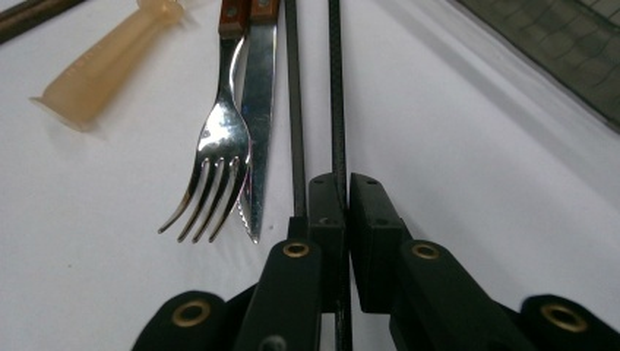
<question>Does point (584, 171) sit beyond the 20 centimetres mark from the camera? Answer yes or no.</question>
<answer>No</answer>
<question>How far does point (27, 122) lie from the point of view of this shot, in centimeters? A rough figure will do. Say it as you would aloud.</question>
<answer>Fourteen centimetres</answer>
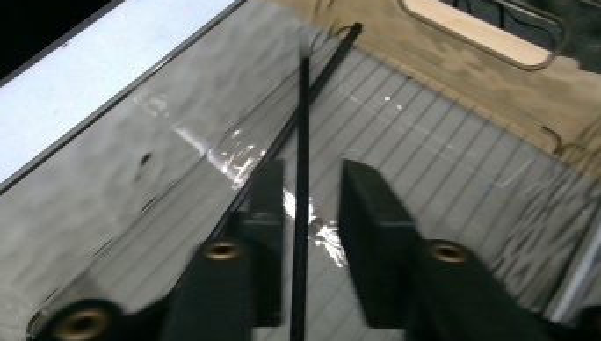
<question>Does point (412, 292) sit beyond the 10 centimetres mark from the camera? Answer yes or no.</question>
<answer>No</answer>
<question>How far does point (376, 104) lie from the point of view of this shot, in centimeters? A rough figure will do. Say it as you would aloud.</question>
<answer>Twenty-three centimetres</answer>
